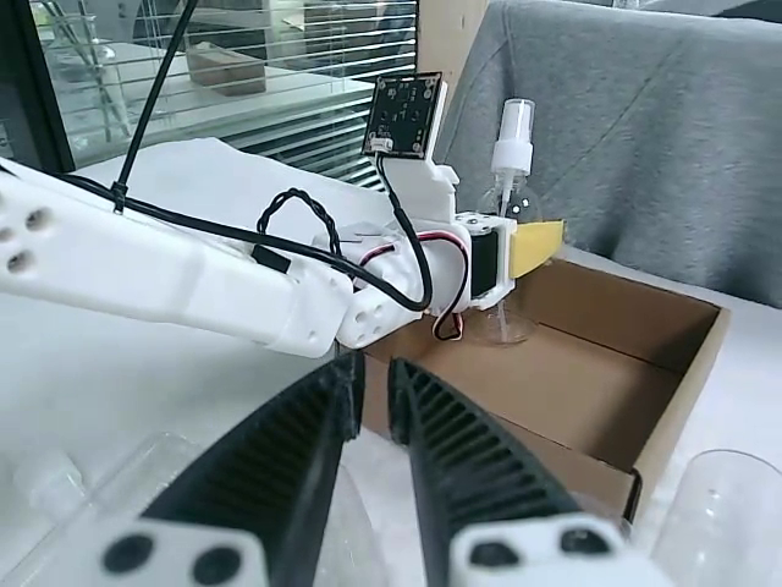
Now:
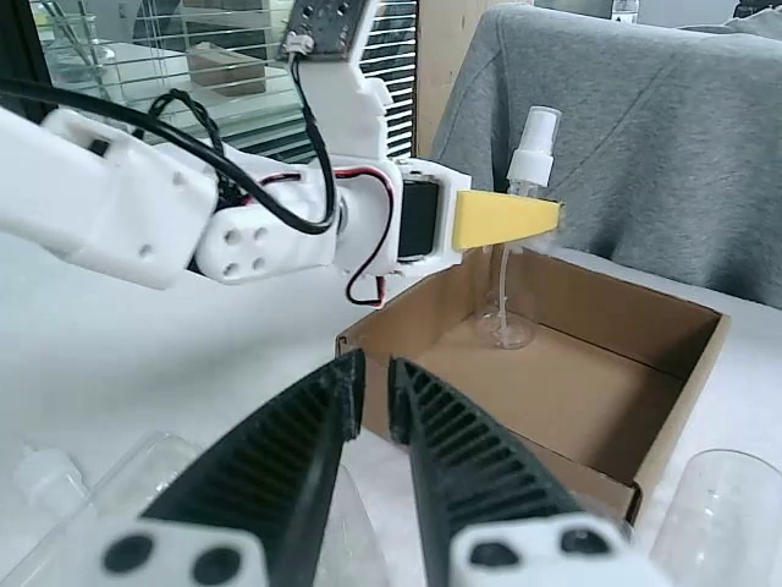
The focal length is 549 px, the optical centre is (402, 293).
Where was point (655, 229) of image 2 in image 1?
[658, 220]
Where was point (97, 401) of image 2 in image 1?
[97, 402]
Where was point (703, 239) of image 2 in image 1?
[707, 231]
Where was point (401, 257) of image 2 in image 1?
moved
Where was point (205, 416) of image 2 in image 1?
[205, 416]
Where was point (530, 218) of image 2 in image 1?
moved
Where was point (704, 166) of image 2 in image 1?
[708, 157]
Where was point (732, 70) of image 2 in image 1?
[736, 59]
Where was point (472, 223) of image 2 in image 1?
moved
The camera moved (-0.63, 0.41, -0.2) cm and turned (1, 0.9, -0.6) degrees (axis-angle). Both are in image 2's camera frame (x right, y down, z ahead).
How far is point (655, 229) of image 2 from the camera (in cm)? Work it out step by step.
In image 1: (658, 220)
Lens distortion: small
With the camera's turn undone = (658, 220) rotated by (-1, -0.9, 0.6) degrees = (648, 233)
Parallax in x = 648 - 655 = -7 px, too small to triangulate
Depth by eye ≈ 44.8 cm
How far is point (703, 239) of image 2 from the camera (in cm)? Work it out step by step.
In image 1: (707, 231)
Lens distortion: small
With the camera's turn undone = (707, 231) rotated by (-1, -0.9, 0.6) degrees = (696, 244)
Parallax in x = 696 - 703 = -7 px, too small to triangulate
Depth by eye ≈ 43.2 cm
